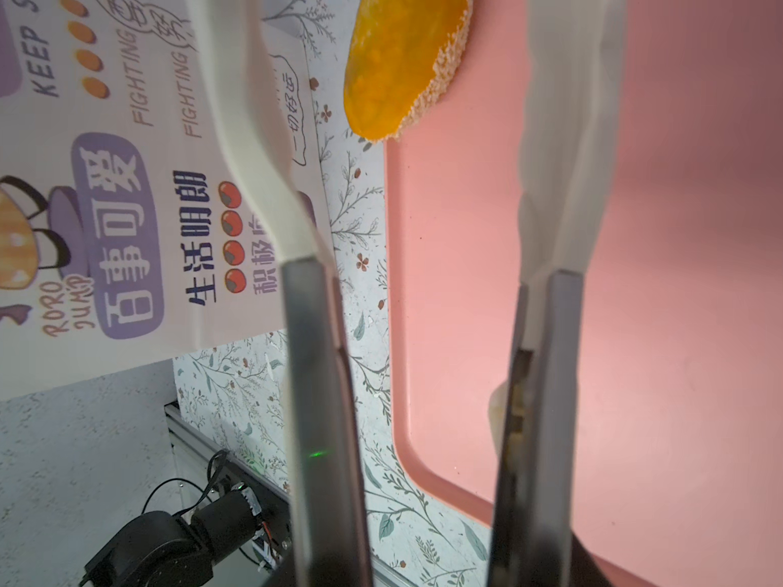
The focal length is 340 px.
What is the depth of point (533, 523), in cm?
5.5
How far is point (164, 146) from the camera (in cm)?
18.6
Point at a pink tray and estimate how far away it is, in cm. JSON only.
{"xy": [750, 495], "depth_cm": 15.3}
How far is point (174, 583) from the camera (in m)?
0.35
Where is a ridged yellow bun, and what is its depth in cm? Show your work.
Location: (408, 34)
Edges: (348, 57), (452, 75)
Size in the image = sqrt((452 - 348)**2 + (75 - 57)**2) = 106 px
Actual size ~ 5.5 cm
Distance from the camera = focal length * actual size / size in the image = 340 * 5.5 / 106 = 17.6 cm
